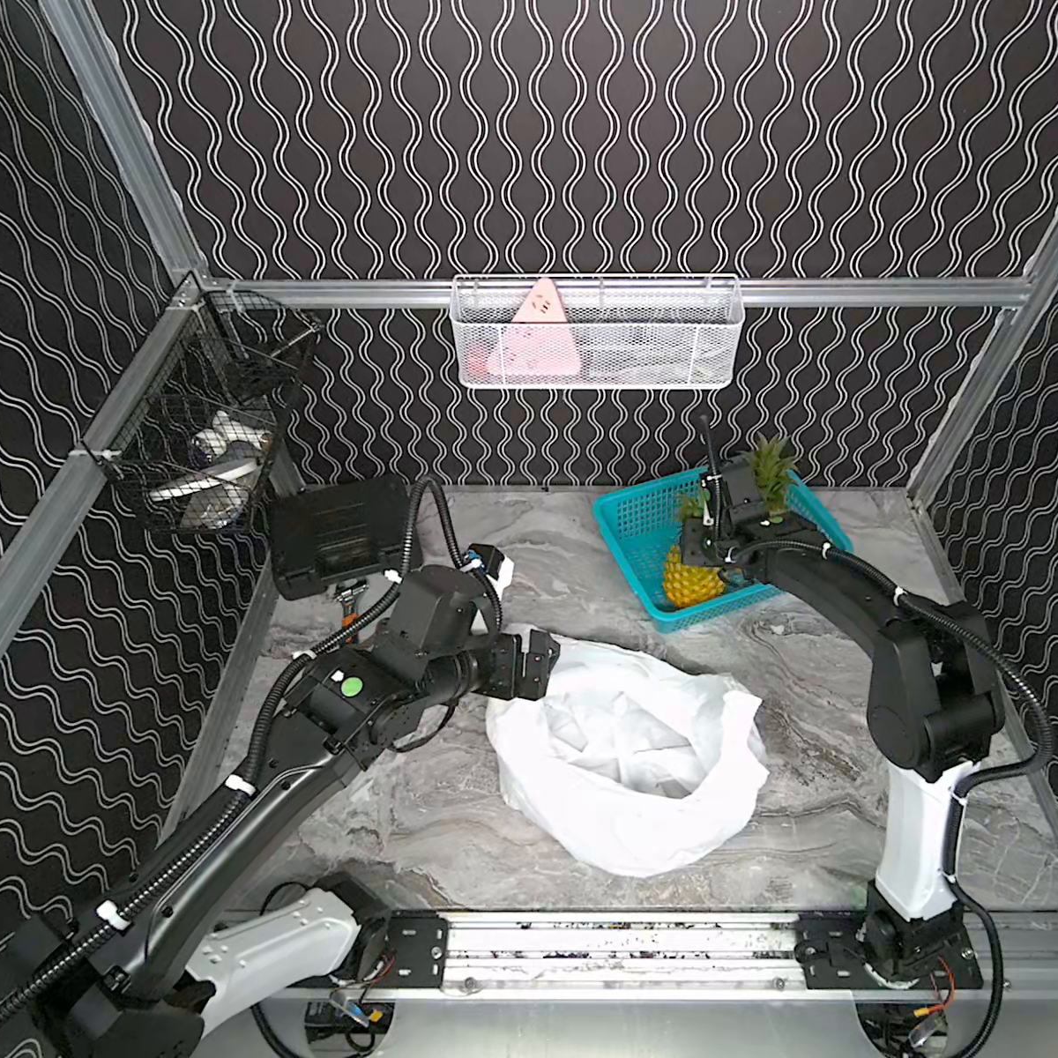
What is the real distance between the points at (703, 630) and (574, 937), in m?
0.474
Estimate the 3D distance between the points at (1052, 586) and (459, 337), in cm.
88.8
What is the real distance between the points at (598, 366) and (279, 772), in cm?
66.7
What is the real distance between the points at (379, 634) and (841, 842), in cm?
66.0
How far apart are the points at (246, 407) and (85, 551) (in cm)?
30.3
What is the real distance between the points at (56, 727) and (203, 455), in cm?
36.0
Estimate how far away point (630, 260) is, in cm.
95.1
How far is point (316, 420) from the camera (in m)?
1.156
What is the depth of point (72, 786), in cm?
71.9
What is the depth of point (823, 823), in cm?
85.5
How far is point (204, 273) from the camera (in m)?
0.933
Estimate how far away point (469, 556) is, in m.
0.626
